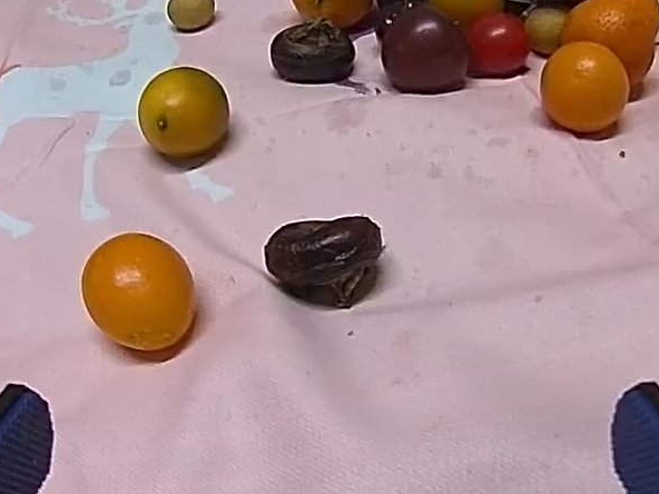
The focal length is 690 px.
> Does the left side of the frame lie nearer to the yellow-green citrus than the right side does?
yes
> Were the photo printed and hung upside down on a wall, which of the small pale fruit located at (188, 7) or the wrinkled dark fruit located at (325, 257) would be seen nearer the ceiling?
the wrinkled dark fruit
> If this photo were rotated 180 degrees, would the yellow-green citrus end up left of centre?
no
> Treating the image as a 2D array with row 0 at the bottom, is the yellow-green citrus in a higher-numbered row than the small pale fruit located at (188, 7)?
no
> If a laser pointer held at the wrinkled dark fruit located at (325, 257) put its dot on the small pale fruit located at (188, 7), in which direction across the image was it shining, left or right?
left
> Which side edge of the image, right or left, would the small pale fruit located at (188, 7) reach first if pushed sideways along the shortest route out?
left
